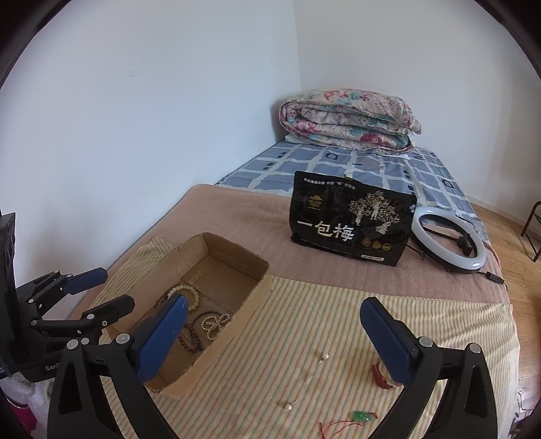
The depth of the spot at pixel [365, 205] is 34 cm.
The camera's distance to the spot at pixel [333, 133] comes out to 94 cm.
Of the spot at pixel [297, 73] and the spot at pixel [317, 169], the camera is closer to the spot at pixel [317, 169].
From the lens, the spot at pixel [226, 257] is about 39 cm away.
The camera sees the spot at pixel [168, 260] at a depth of 34 cm.
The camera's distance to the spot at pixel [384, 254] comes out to 35 cm.
